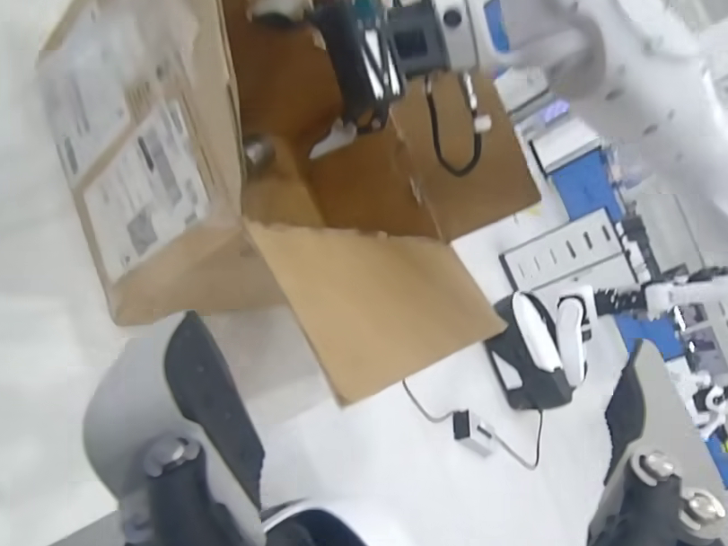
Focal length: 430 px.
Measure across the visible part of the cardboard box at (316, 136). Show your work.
Physical size ~ 46.0 cm
Opposite edges: (46, 43), (522, 208)
Size in the image = sqrt((522 - 46)**2 + (208 - 43)**2) = 504 px
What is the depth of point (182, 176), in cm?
28.0
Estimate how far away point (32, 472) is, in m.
0.251
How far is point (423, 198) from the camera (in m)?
0.497
